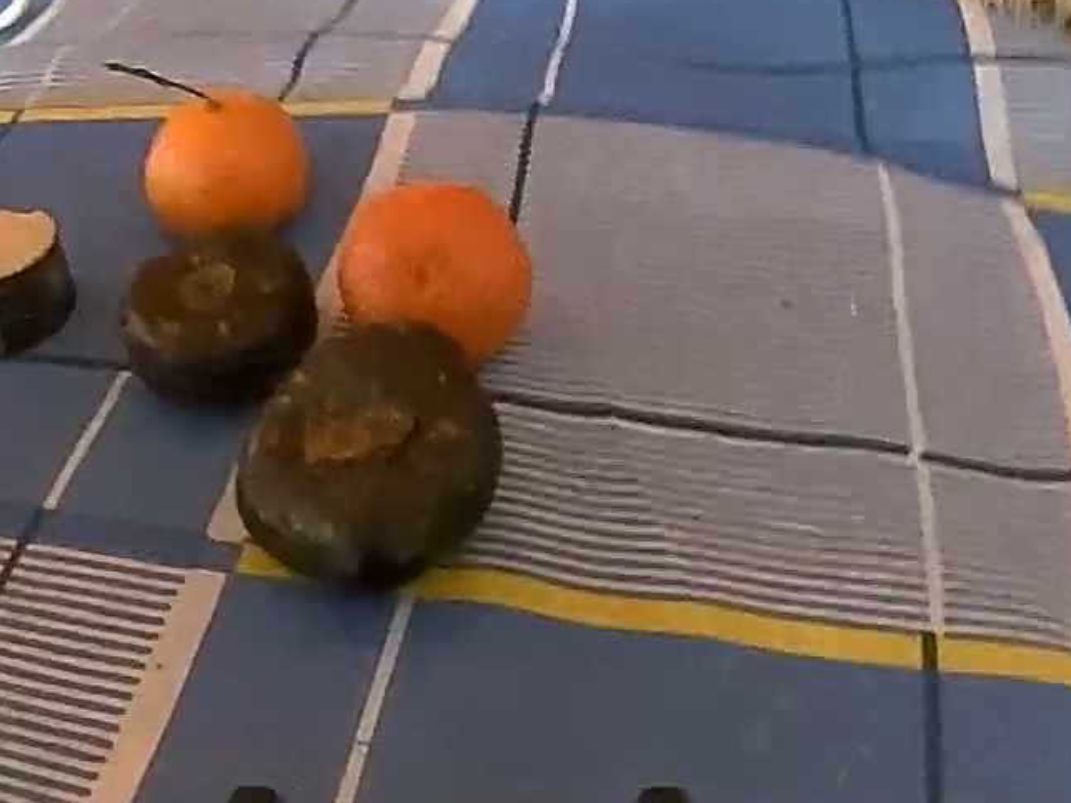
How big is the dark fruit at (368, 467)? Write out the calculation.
Real span: about 4.6 cm
Endpoints: (294, 568), (458, 348)
Span in pixels = sqrt((458 - 294)^2 + (568 - 348)^2) = 274 px
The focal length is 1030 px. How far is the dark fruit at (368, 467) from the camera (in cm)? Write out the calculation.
Distance = focal length * real span / span in pixels = 1030 * 4.6 / 274 = 17.3 cm
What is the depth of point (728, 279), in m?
0.221
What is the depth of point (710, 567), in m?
0.174
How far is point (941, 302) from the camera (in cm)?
21.2
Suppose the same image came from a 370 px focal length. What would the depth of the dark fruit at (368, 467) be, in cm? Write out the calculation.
Distance = focal length * real span / span in pixels = 370 * 4.6 / 274 = 6.2 cm
